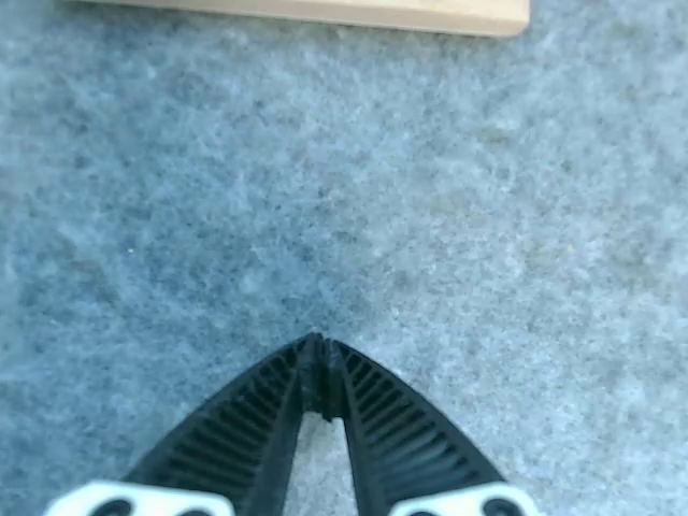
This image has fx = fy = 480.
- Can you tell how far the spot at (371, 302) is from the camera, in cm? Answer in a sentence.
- The spot at (371, 302) is at a depth of 12.8 cm.
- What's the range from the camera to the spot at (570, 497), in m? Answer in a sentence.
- The camera is separated from the spot at (570, 497) by 0.134 m.
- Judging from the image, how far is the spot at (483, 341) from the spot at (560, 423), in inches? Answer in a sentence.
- The distance of the spot at (483, 341) from the spot at (560, 423) is about 1.2 in.
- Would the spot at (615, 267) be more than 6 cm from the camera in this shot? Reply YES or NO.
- YES
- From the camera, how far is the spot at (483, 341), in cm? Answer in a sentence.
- The spot at (483, 341) appears at a camera distance of 13.1 cm.
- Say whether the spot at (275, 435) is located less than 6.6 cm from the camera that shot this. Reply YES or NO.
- NO
